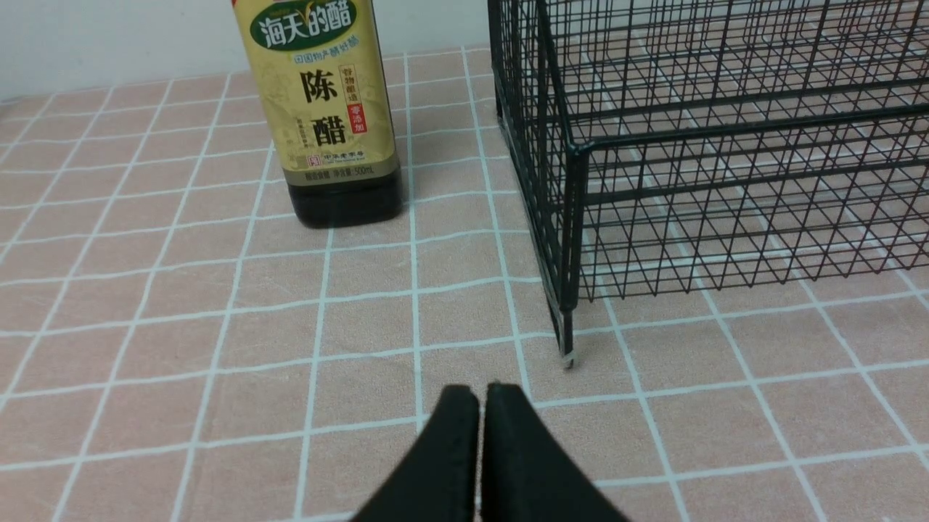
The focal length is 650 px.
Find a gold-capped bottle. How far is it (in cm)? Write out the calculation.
Pixel: (326, 109)
Opposite edges: (266, 117), (388, 96)
Size in pixels = √((388 - 266)² + (117 - 96)²) = 124 px
Physical size ≈ 6.0 cm
Depth = focal length · physical size / size in pixels = 650 · 6.0 / 124 = 31.5 cm
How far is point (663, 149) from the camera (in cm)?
41.9
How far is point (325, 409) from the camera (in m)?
0.277
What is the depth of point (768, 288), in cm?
31.7
